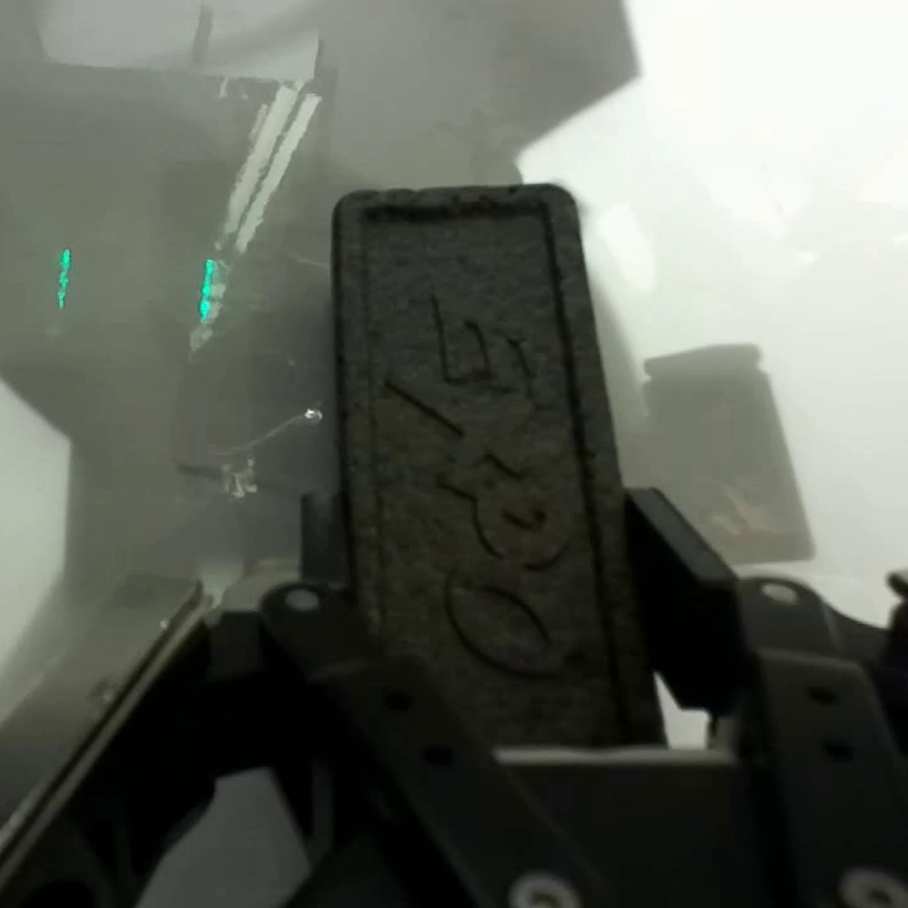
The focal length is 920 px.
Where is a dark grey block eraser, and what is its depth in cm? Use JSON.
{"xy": [478, 455], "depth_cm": 16.3}
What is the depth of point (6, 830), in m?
0.082
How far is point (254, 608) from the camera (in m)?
0.129
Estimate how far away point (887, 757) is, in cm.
8.7
